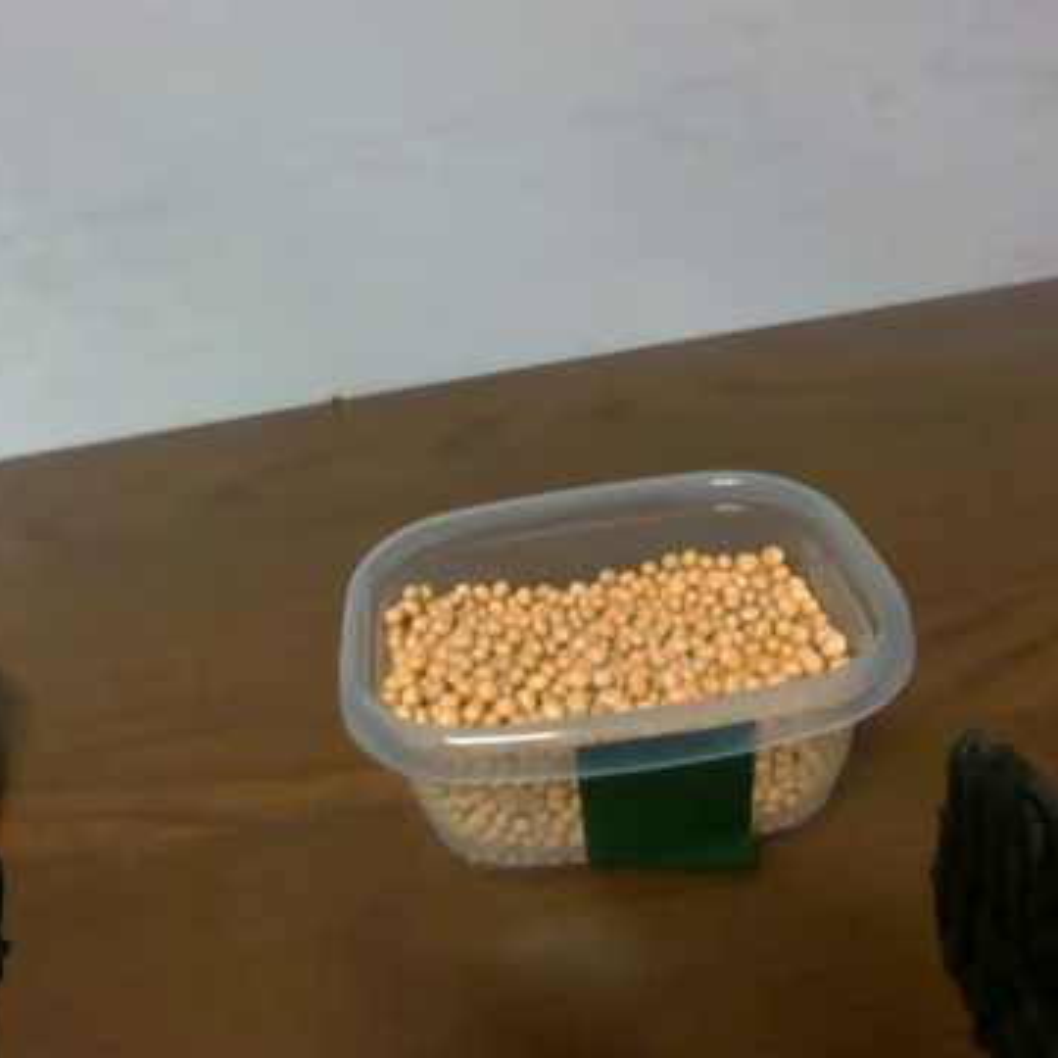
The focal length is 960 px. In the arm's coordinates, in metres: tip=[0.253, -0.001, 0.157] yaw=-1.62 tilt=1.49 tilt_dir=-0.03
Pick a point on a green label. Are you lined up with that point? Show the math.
Green label: pixel (668, 812)
Going straight down, the gripper lands: below the image
Offset right in the image ≈ 0.041 m
Offset up in the image ≈ 0.124 m
Image right, in the arm's axes = (cos(yaw), sin(yaw)) = (cos(-1.62), sin(-1.62)) = (-0.049, -0.999)
Image up, in the arm's axes = (-sin(yaw), cos(yaw)) = (0.999, -0.049)
Move = offset right * image right + offset up * image up = 0.041 * (-0.049, -0.999) + 0.124 * (0.999, -0.049) = (0.122, -0.047) m
Target = tip + move = (0.253, -0.001) + (0.122, -0.047) = (0.375, -0.048) m
Distance to move = sqrt(0.122^2 + (-0.047)^2) = 0.131 m
Lined up (within 0.02 m)? 0.131 >= 0.02, so no
